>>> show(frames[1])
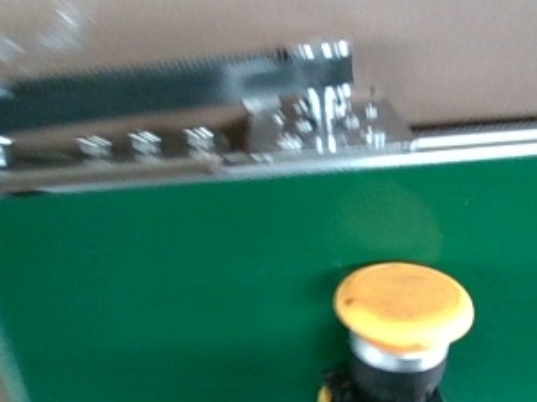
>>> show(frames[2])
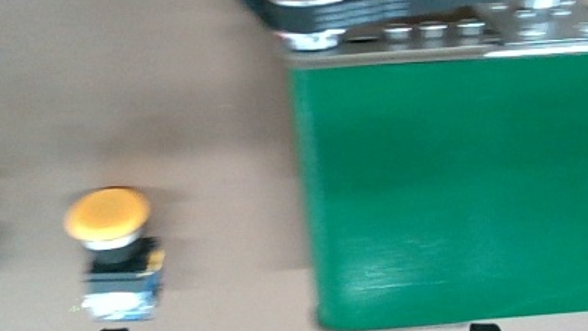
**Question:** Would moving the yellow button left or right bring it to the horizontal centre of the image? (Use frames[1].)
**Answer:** Left

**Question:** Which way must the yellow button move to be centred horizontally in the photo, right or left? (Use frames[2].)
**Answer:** Right

